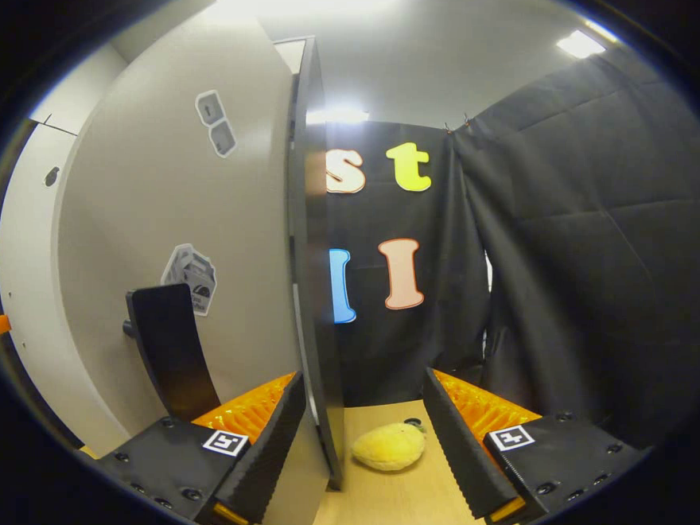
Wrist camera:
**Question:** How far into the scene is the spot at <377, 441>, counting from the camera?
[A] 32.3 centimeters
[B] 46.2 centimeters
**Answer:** B

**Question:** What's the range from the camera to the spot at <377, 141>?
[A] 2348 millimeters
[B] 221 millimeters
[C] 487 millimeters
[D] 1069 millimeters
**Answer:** D

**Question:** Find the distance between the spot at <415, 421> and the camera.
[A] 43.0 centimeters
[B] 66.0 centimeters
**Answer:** B

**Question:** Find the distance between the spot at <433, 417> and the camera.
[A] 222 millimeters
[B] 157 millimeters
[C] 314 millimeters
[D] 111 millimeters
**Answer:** D

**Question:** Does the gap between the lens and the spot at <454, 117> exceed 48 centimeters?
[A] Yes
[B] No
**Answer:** A

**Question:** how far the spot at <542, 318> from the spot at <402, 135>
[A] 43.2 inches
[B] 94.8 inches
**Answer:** A

